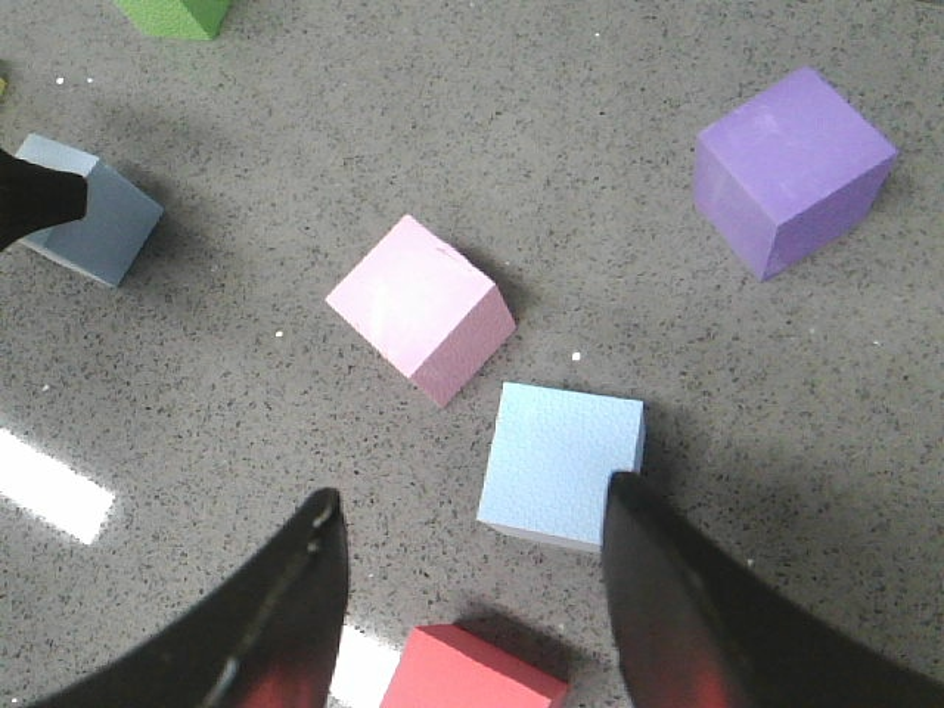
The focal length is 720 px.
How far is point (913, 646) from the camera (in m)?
0.30
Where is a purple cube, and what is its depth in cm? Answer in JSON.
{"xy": [791, 168], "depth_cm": 31.9}
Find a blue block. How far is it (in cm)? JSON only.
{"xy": [562, 441], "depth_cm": 29.6}
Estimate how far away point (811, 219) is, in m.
0.32
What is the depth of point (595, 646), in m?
0.32
